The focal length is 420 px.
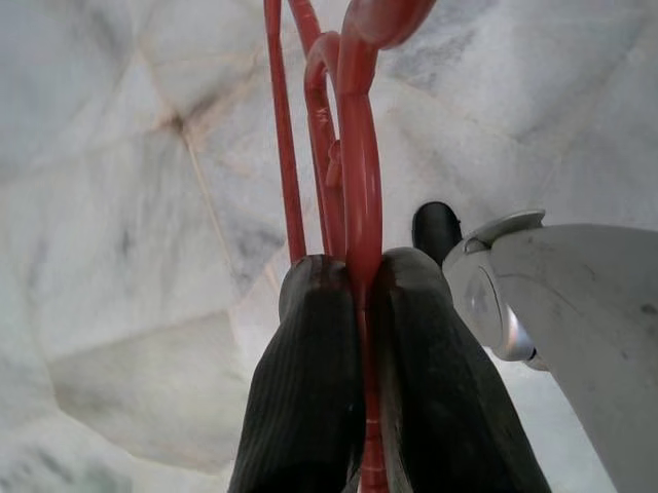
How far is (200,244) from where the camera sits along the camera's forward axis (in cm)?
72.6

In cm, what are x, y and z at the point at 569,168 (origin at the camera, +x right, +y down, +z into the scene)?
(35.3, -11.5, 61.6)

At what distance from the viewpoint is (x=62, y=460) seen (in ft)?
2.82

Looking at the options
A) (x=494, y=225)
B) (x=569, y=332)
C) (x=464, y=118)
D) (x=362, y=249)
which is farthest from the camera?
(x=464, y=118)

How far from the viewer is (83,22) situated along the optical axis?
2.325ft

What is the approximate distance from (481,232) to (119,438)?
83.2 centimetres

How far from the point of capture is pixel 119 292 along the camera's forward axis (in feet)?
2.54

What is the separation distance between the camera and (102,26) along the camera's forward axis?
0.70m

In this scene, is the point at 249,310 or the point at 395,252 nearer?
the point at 395,252

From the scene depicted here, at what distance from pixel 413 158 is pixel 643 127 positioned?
331mm

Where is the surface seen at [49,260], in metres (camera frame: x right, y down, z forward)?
(-0.541, 0.028, 0.798)

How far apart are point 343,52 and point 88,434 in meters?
0.99

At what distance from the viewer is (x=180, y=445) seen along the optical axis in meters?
0.79

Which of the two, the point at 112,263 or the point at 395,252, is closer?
the point at 395,252

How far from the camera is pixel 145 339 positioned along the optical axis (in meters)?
0.78

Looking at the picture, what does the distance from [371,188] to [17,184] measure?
938 mm

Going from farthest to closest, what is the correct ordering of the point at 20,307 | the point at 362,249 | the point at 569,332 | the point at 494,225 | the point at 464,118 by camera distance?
the point at 20,307 > the point at 464,118 > the point at 494,225 > the point at 569,332 > the point at 362,249

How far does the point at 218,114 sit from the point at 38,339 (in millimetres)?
588

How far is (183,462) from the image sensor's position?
0.80m

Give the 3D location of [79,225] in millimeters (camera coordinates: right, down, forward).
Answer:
(-468, -38, 773)

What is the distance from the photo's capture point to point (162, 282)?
0.75 m

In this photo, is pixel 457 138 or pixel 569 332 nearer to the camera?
pixel 569 332

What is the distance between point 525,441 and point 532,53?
0.69m
